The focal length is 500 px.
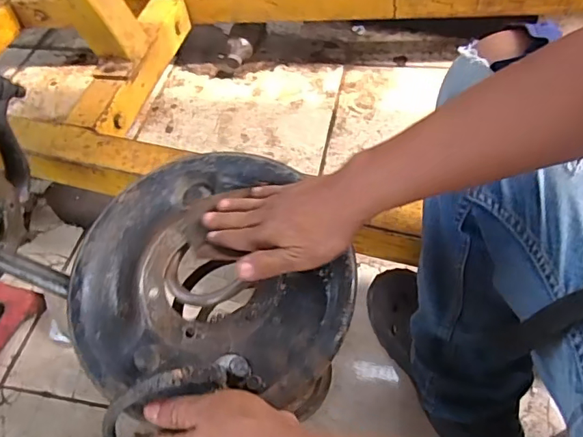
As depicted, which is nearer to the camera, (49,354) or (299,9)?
(49,354)

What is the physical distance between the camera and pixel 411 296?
2.353 ft

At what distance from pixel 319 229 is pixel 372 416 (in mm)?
378

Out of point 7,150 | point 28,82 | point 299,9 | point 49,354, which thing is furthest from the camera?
point 28,82

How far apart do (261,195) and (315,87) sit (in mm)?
660

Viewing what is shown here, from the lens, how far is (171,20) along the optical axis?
105.1cm

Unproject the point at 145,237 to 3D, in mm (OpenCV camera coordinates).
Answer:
(-153, 20, 523)

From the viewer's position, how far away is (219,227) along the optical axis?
1.635ft

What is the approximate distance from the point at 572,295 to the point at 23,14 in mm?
1223

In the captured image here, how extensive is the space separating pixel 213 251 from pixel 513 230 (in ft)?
0.89

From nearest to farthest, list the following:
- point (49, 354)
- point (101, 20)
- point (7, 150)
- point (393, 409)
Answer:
point (7, 150), point (393, 409), point (49, 354), point (101, 20)

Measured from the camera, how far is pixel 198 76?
45.69 inches

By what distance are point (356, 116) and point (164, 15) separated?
0.45 m

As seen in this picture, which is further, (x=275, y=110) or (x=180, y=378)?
(x=275, y=110)

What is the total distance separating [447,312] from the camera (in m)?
0.56

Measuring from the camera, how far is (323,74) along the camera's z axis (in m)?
1.13

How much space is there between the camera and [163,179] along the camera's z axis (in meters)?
0.54

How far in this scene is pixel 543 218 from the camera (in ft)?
1.39

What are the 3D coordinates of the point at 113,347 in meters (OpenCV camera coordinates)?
(-0.166, 0.121, 0.468)

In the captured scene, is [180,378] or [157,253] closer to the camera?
[180,378]

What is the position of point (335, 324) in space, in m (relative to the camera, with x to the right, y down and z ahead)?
(0.039, 0.094, 0.445)

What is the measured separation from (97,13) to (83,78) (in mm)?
386

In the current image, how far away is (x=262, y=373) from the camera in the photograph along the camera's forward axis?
1.457 feet
